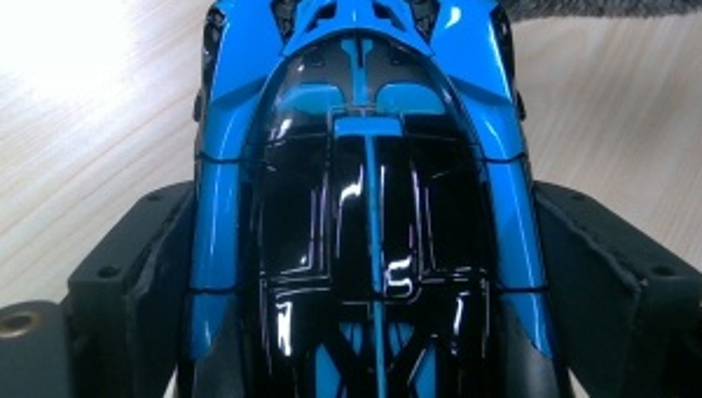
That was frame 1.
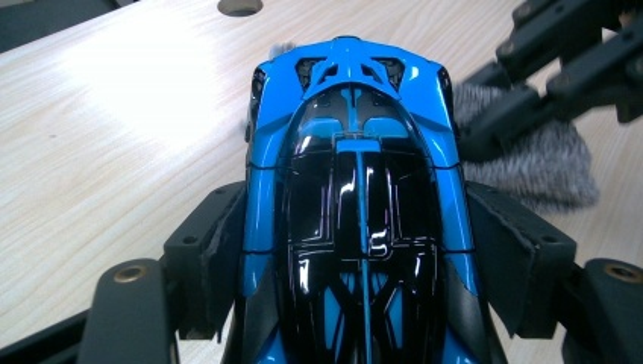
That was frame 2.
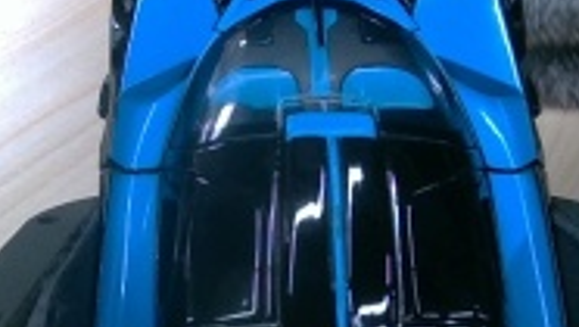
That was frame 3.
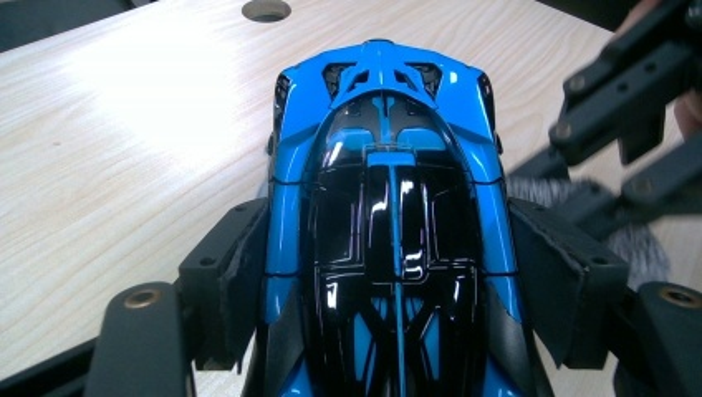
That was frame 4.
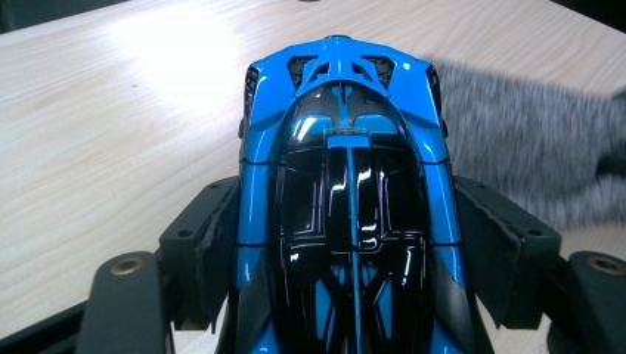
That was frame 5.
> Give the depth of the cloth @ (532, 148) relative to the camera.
144 millimeters
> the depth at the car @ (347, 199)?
77 millimeters
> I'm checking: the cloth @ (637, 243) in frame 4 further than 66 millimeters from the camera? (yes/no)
yes
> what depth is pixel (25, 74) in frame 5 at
255 millimeters
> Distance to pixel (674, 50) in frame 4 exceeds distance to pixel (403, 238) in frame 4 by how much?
45 millimeters
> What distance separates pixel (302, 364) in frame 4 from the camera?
71 millimeters
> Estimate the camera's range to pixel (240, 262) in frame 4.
71 millimeters
